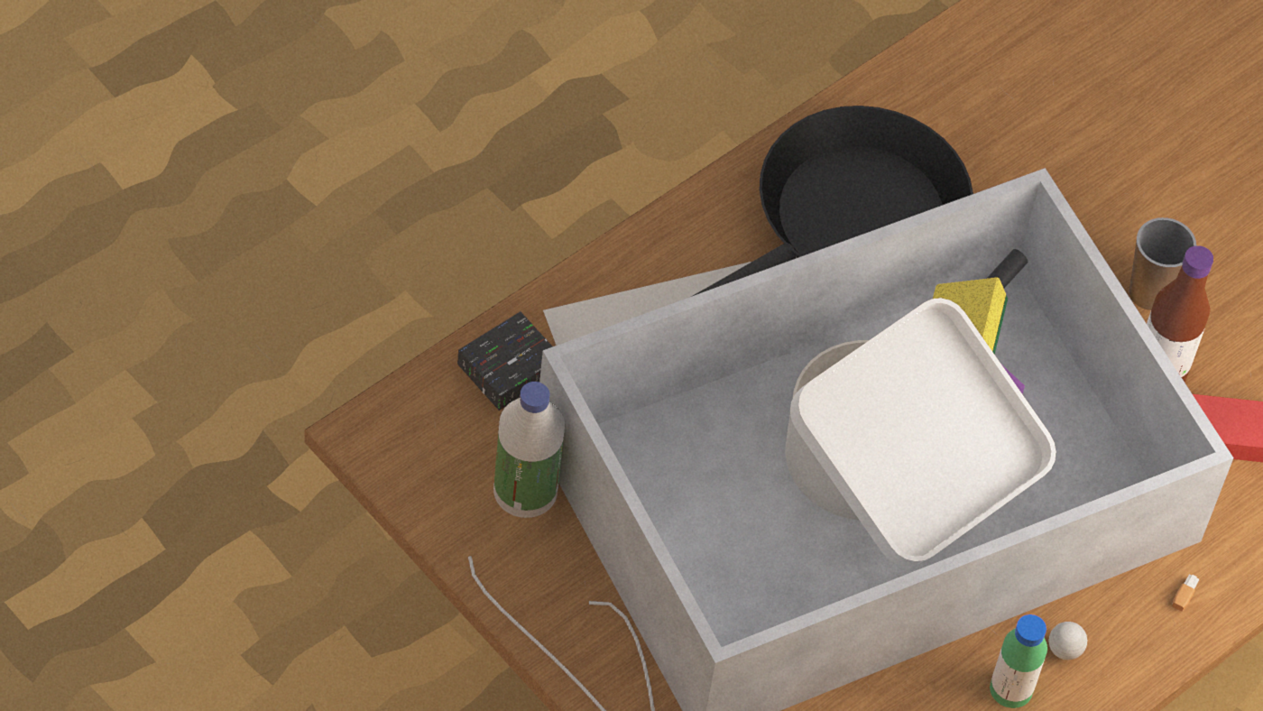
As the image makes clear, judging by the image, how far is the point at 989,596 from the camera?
3980 millimetres

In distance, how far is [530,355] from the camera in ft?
13.62

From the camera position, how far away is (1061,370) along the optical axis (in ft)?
13.86

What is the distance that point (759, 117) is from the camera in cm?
516.2

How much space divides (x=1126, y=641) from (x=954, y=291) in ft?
1.35

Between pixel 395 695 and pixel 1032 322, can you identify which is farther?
pixel 395 695

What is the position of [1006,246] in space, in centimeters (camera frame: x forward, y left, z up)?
(424.1, -41.2, 11.9)

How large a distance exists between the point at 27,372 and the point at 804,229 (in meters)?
1.11

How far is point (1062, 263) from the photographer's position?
4174 mm

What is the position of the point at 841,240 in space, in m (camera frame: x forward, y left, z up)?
(4.296, -0.234, 0.128)

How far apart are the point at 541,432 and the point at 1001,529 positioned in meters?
0.52

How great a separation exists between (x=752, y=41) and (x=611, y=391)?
124.2 cm

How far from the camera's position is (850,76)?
442.9 centimetres

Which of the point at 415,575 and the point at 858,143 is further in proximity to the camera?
the point at 415,575

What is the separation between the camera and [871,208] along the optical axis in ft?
14.18

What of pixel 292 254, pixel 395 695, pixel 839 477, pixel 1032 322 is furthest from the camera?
pixel 292 254

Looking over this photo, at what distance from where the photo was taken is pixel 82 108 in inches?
200.27
